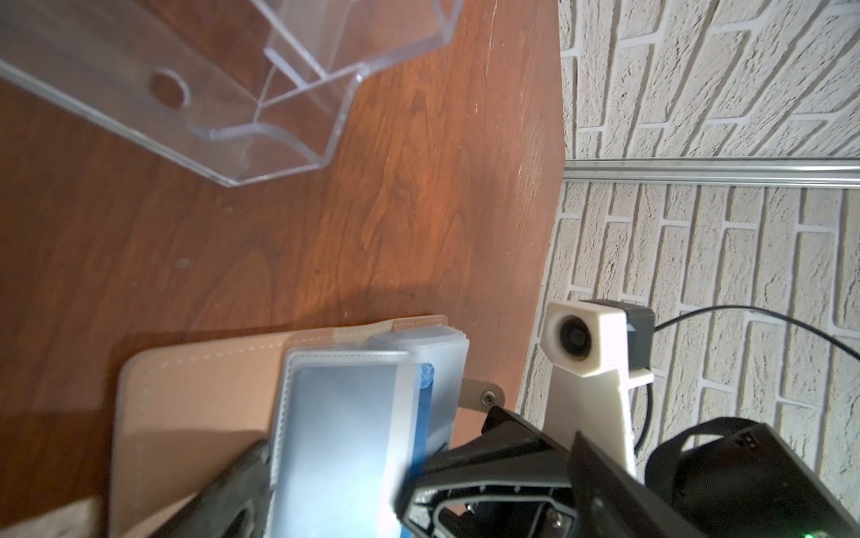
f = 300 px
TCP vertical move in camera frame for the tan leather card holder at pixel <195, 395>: Up.
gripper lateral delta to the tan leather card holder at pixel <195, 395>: 5.8 centimeters left.
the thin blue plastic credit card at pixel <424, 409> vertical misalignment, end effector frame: 2.2 centimeters down.
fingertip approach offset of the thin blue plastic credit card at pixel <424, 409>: 3.3 centimeters.
